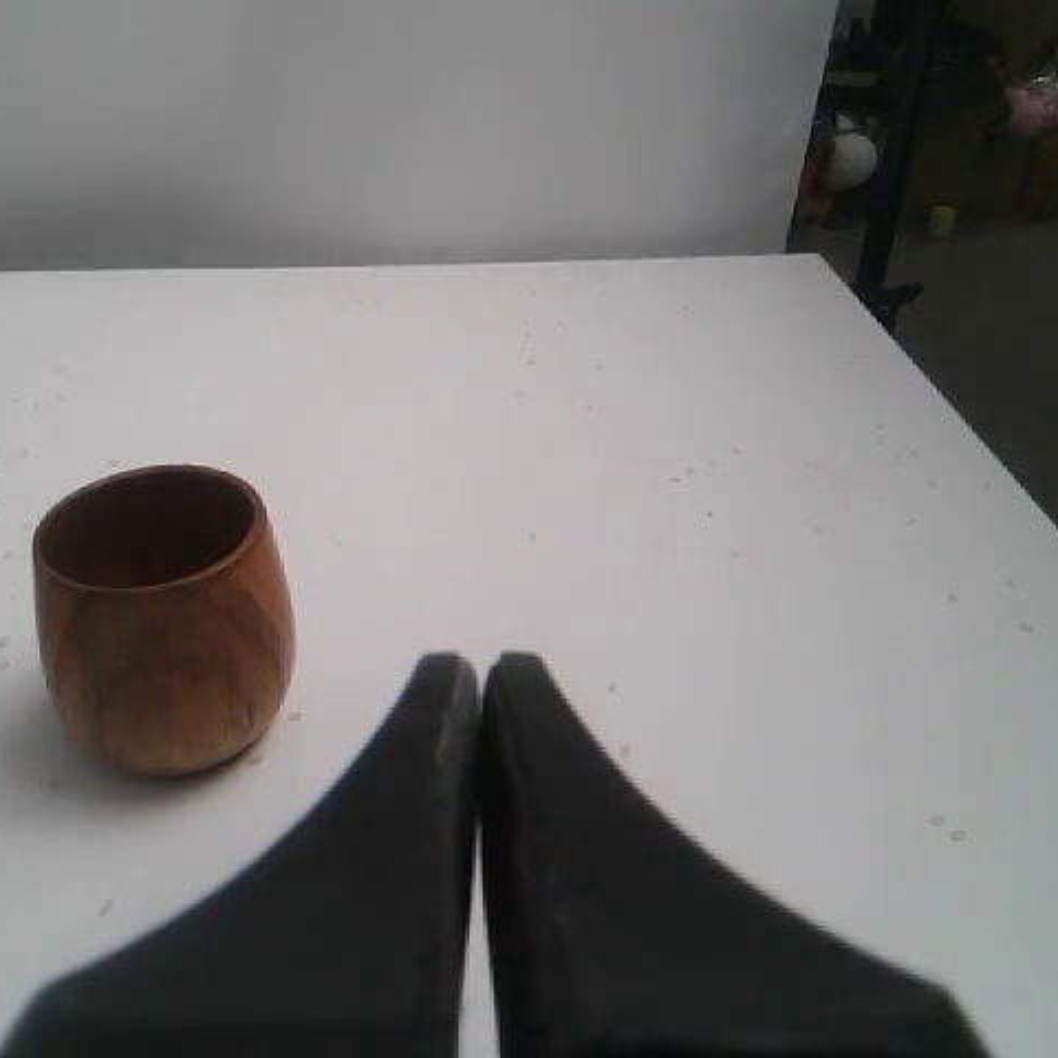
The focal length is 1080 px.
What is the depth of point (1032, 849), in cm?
32.2
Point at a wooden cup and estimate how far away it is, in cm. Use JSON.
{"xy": [168, 624], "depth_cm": 31.0}
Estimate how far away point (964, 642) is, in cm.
39.6
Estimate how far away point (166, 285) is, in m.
0.665
